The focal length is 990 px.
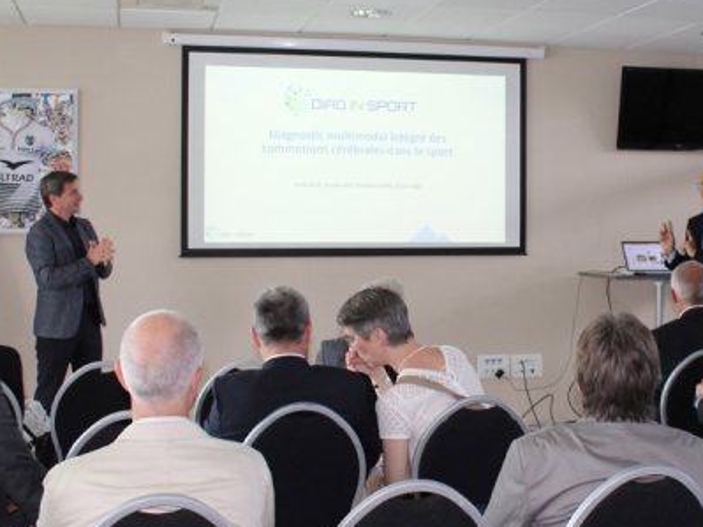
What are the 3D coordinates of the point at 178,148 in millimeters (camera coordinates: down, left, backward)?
(-814, 1204, -7202)

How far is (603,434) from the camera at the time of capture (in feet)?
7.22

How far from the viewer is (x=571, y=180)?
25.0 ft

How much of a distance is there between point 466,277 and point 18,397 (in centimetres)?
422

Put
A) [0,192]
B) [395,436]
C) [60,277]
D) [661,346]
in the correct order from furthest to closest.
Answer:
[0,192]
[60,277]
[661,346]
[395,436]

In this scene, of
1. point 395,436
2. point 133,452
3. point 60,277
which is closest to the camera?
point 133,452

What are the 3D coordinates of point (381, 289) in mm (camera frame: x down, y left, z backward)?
(89, -105, -3368)

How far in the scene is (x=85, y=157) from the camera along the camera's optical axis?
7.11 metres

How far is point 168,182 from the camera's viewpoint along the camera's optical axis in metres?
7.20

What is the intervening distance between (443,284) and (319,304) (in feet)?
3.10

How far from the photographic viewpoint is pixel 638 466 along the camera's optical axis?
2091 mm

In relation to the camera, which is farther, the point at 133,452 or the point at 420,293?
the point at 420,293

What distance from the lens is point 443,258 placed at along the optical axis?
7.51 metres

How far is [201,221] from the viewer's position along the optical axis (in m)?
7.23

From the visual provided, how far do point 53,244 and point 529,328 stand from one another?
11.8ft

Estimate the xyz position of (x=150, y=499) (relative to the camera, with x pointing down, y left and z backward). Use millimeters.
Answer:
(432, 362, -1895)

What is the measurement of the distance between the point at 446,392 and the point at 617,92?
5.15 m

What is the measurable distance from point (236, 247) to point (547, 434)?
206 inches

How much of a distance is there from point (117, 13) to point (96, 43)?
59cm

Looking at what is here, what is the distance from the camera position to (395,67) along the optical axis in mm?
7332

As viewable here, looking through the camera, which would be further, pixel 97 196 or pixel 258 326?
pixel 97 196

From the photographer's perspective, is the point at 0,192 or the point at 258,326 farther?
the point at 0,192

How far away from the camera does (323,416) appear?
294 cm
